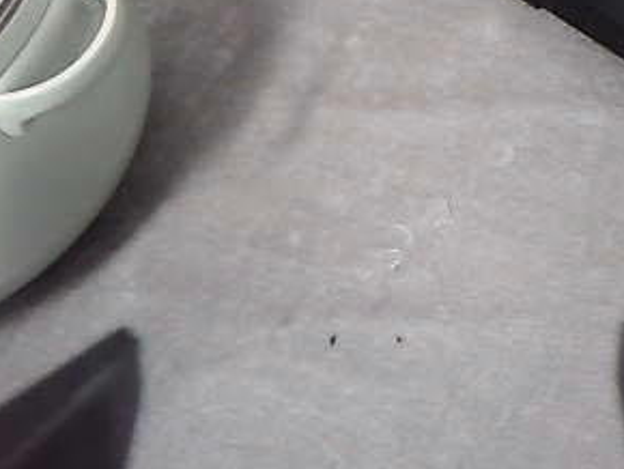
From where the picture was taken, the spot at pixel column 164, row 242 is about 473 mm away.
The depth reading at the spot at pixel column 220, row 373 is 430 mm.
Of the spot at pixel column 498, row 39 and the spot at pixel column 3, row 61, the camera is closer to the spot at pixel column 3, row 61.
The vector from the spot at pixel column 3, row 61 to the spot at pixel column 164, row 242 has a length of 127 mm.
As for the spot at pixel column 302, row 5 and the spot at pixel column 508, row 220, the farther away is the spot at pixel column 302, row 5.
